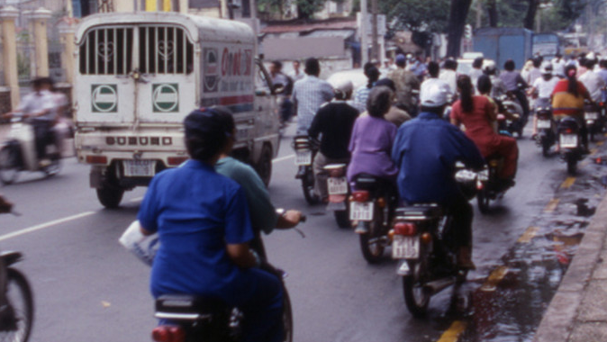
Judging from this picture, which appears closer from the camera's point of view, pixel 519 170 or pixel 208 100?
pixel 208 100

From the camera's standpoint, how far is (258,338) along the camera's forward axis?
4460mm

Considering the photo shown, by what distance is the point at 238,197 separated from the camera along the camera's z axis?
4.15m

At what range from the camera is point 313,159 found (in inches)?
425

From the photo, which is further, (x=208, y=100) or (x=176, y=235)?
(x=208, y=100)

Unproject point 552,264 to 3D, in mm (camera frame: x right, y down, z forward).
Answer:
(2105, 787, 8170)

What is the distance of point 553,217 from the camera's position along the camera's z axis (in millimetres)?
10493

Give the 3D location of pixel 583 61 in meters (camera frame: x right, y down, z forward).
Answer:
(5.98, -2.35, 20.55)

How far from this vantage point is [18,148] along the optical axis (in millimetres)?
14279

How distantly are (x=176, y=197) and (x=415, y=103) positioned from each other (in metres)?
12.6

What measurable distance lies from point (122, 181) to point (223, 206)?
7.42 m

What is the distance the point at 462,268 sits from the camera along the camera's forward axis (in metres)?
6.92

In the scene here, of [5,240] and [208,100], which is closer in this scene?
[5,240]

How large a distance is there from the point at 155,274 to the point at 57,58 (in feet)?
88.4

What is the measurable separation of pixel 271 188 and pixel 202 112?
28.9 feet

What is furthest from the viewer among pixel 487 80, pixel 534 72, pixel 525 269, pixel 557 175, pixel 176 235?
pixel 534 72

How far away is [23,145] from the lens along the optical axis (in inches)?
564

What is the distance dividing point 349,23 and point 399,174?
44.5m

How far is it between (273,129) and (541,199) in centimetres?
400

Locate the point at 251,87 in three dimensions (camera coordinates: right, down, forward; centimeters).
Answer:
(-71, -114, 1299)

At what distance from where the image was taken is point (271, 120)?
13711 mm

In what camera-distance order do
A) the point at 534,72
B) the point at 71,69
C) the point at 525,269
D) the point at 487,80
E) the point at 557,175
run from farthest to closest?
the point at 71,69 > the point at 534,72 > the point at 557,175 > the point at 487,80 > the point at 525,269

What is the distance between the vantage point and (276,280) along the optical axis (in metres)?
4.58
